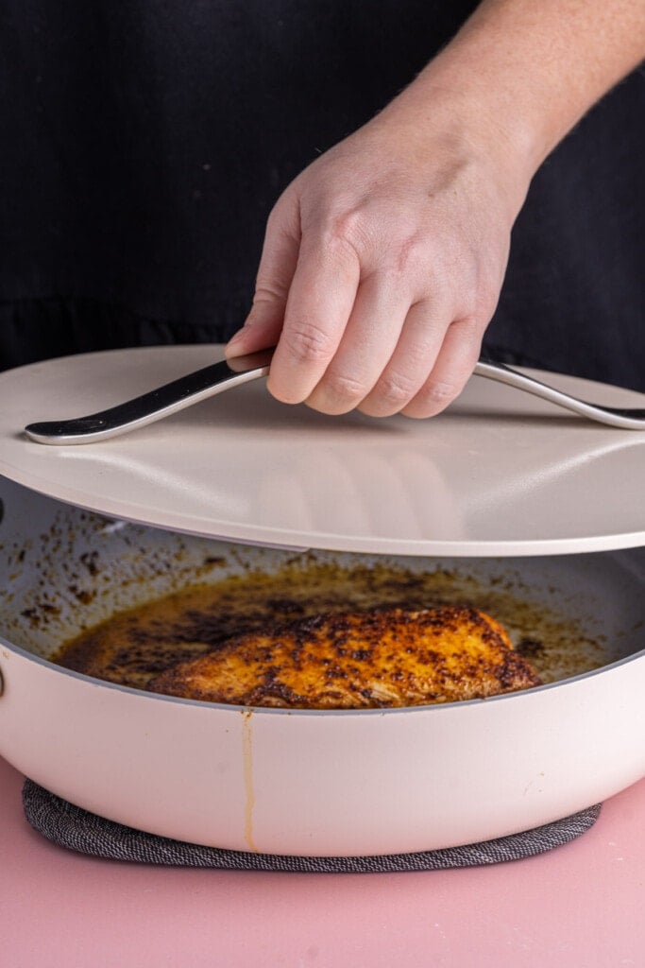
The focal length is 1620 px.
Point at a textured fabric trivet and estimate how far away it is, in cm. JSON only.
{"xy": [180, 853], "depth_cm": 59.2}
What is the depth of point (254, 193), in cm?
87.4
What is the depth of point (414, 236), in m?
0.611
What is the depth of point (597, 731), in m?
0.580
